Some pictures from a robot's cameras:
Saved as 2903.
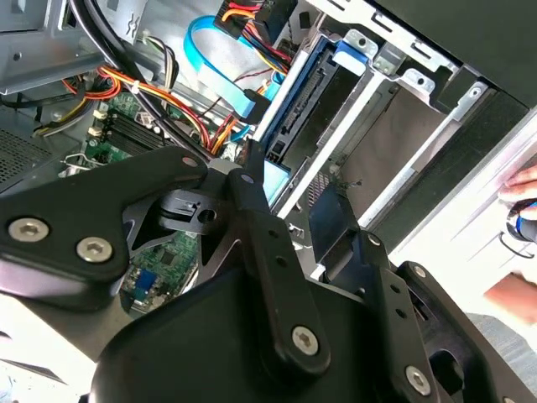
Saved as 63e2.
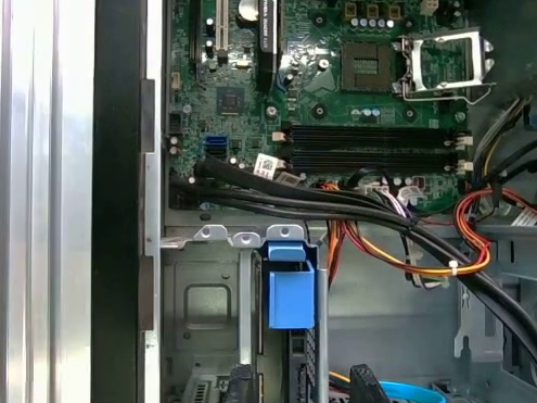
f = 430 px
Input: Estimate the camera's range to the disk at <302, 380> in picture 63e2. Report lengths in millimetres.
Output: The disk at <302, 380> in picture 63e2 sits 200 mm from the camera.
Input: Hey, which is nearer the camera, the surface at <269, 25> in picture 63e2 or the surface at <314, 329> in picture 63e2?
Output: Between the surface at <269, 25> in picture 63e2 and the surface at <314, 329> in picture 63e2, the lens is nearest to the surface at <314, 329> in picture 63e2.
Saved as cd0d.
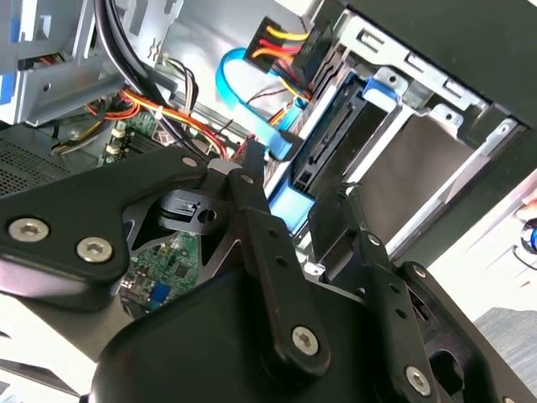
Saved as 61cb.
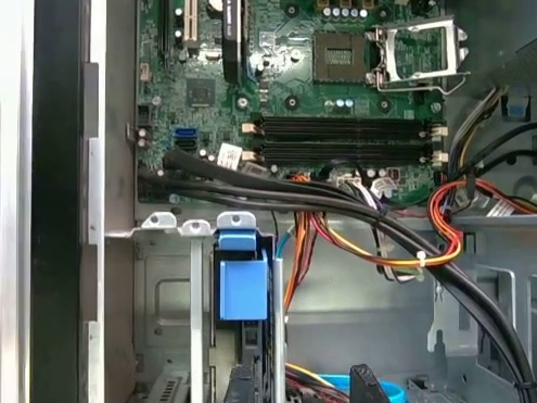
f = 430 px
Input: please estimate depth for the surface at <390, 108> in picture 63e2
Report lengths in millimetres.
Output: Looking through the camera, the surface at <390, 108> in picture 63e2 is about 350 mm away.
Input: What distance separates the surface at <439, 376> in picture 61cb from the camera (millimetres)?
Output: The surface at <439, 376> in picture 61cb lies at roughly 345 mm from the camera.
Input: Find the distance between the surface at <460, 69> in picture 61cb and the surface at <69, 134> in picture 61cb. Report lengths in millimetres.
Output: The distance of the surface at <460, 69> in picture 61cb from the surface at <69, 134> in picture 61cb is about 292 mm.
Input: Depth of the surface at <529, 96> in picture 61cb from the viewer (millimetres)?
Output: Measured from the camera, the surface at <529, 96> in picture 61cb is 362 mm away.
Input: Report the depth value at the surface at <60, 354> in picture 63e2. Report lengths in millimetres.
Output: The range from the camera to the surface at <60, 354> in picture 63e2 is 338 mm.
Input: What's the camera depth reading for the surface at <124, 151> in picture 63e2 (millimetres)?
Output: The surface at <124, 151> in picture 63e2 has a depth from the camera of 179 mm.
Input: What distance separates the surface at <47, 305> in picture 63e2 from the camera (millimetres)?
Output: The depth of the surface at <47, 305> in picture 63e2 is 340 mm.
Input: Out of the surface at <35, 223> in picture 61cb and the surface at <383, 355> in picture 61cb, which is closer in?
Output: Between the surface at <35, 223> in picture 61cb and the surface at <383, 355> in picture 61cb, the one that comes first in depth is the surface at <35, 223> in picture 61cb.
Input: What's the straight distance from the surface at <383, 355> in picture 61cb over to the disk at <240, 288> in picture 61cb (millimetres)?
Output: The surface at <383, 355> in picture 61cb and the disk at <240, 288> in picture 61cb sit about 214 mm from each other.
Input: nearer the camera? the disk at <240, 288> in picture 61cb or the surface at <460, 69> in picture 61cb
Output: Of the disk at <240, 288> in picture 61cb and the surface at <460, 69> in picture 61cb, nearest the camera position is the disk at <240, 288> in picture 61cb.
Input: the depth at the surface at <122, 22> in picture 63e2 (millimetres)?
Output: Seen from the camera, the surface at <122, 22> in picture 63e2 lies at a depth of 183 mm.
